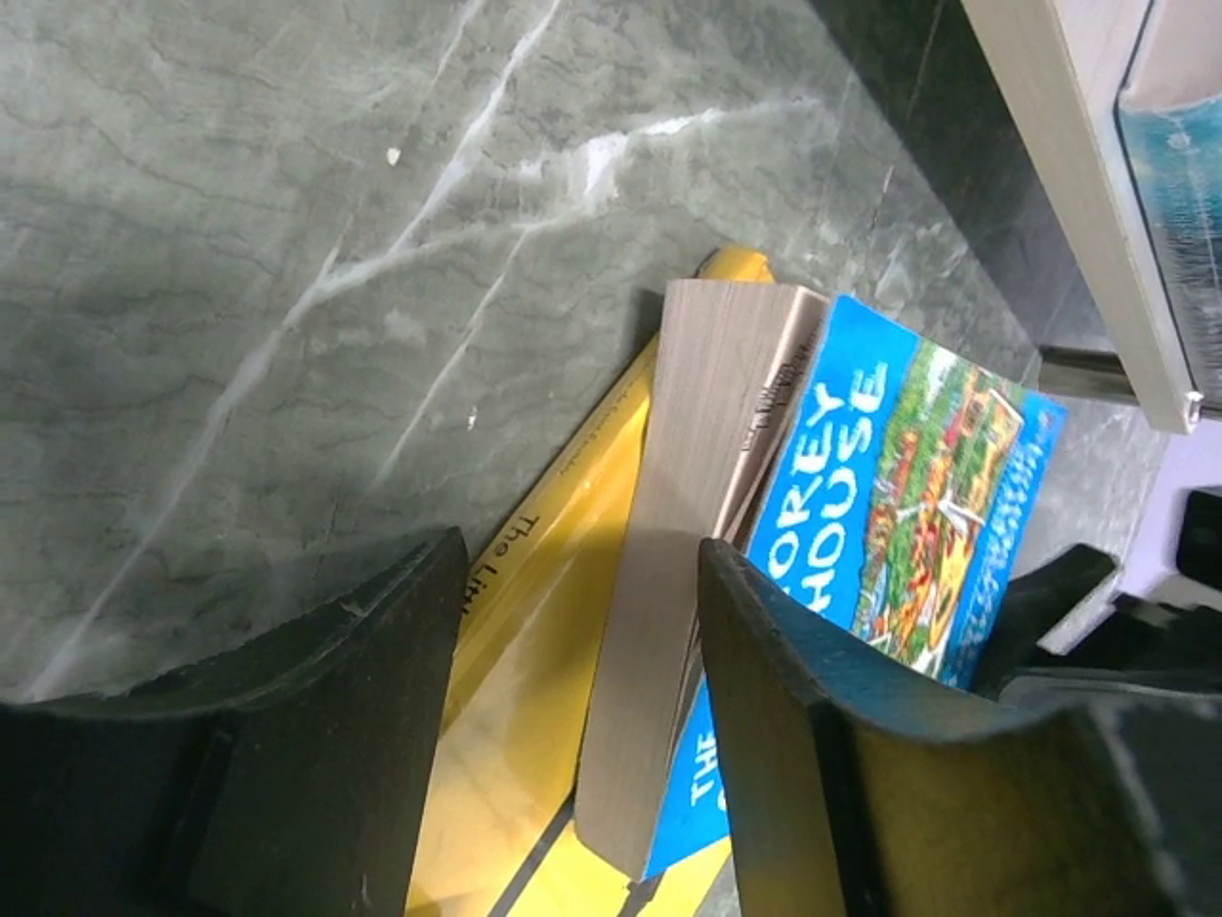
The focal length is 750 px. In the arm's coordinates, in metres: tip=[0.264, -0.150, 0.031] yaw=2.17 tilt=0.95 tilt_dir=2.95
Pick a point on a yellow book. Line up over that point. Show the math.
Yellow book: pixel (499, 849)
Where the gripper would land: (550, 540)
Error right in the picture: about -0.016 m
Error up in the picture: about -0.069 m
Picture right, in the arm's axes = (cos(yaw), sin(yaw)) = (cos(2.17), sin(2.17)) = (-0.564, 0.826)
Picture up, in the arm's axes = (-sin(yaw), cos(yaw)) = (-0.826, -0.564)
Move = error right * picture right + error up * picture up = -0.016 * (-0.564, 0.826) + (-0.069) * (-0.826, -0.564) = (0.066, 0.026) m
New position = tip + move = (0.264, -0.150) + (0.066, 0.026) = (0.330, -0.124) m
Length of the move = sqrt(0.066^2 + 0.026^2) = 0.071 m
Lined up already (within 0.02 m)? 0.071 >= 0.02, so no
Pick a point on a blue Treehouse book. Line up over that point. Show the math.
Blue Treehouse book: pixel (909, 467)
Where the gripper would land: (550, 540)
Error right in the picture: about 0.097 m
Error up in the picture: about 0.004 m
Picture right, in the arm's axes = (cos(yaw), sin(yaw)) = (cos(2.17), sin(2.17)) = (-0.564, 0.826)
Picture up, in the arm's axes = (-sin(yaw), cos(yaw)) = (-0.826, -0.564)
Move = error right * picture right + error up * picture up = 0.097 * (-0.564, 0.826) + 0.004 * (-0.826, -0.564) = (-0.058, 0.078) m
New position = tip + move = (0.264, -0.150) + (-0.058, 0.078) = (0.206, -0.072) m
Length of the move = sqrt((-0.058)^2 + 0.078^2) = 0.097 m
Lined up already (within 0.02 m)? 0.097 >= 0.02, so no
